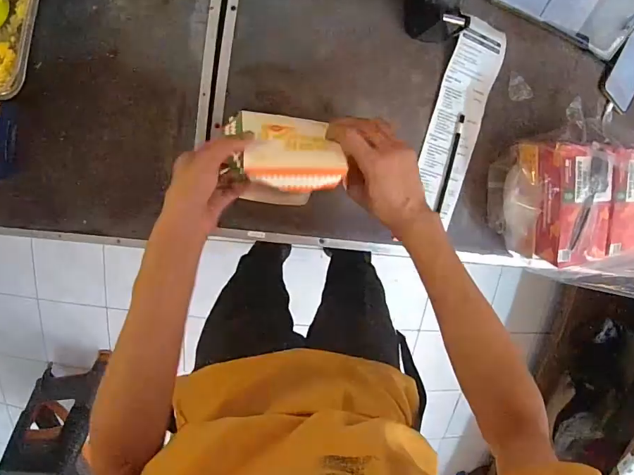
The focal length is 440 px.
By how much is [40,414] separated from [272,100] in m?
1.470

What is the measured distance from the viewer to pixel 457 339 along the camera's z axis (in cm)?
43.9

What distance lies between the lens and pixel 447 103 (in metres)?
0.589

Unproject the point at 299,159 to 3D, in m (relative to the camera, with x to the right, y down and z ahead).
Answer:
(-0.018, -0.083, 0.457)

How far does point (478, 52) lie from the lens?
22.11 inches

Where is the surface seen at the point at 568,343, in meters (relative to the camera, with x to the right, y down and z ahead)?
(1.137, 0.463, 1.676)

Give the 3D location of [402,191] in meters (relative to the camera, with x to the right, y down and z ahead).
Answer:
(0.094, -0.051, 0.470)

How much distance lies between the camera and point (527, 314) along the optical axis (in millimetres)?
1905

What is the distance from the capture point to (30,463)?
0.916 meters

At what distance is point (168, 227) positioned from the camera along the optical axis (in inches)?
15.87

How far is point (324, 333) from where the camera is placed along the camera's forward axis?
0.726 metres

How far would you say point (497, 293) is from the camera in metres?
1.676

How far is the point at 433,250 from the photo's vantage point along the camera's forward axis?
18.25 inches

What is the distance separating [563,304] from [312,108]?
1681 mm
